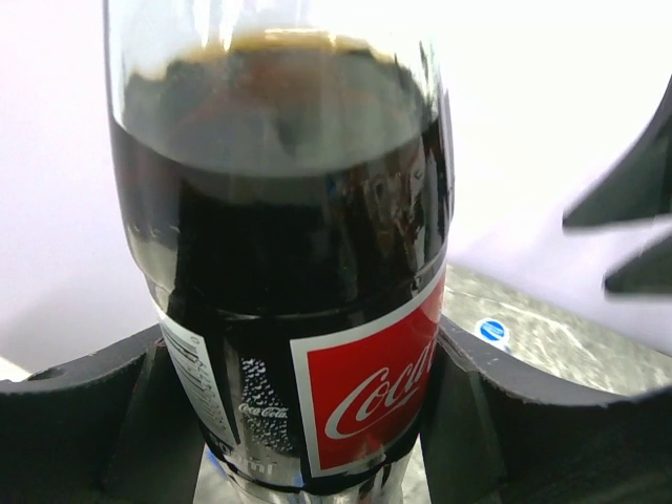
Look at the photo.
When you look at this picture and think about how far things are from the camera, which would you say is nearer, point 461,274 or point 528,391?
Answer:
point 528,391
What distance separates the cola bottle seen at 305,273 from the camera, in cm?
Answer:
5.8 cm
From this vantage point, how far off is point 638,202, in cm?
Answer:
26.9 cm
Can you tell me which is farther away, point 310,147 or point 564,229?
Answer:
point 564,229
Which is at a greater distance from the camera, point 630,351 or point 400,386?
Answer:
point 630,351
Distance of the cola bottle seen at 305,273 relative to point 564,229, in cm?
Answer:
28.4 cm
